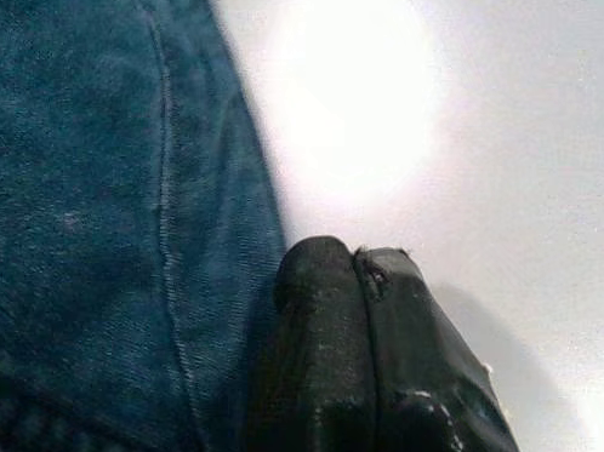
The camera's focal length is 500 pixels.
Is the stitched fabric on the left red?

No, it's blue.

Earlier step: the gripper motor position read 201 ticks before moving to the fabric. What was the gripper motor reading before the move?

The gripper motor position read 201 ticks.

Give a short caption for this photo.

Black gripper beside blue fabric

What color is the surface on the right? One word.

White

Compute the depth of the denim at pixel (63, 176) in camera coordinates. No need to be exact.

Its depth is about 9 centimetres.

